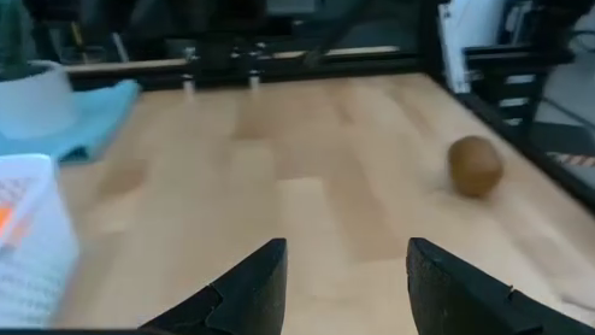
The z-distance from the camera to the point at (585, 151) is 202 cm.
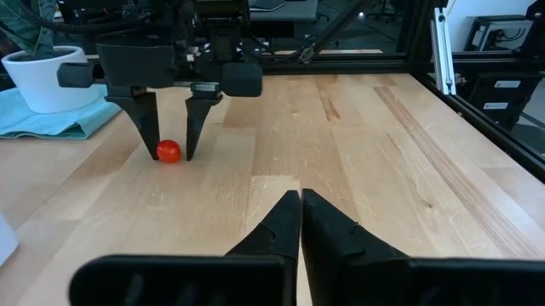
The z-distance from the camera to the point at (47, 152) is 32 cm.
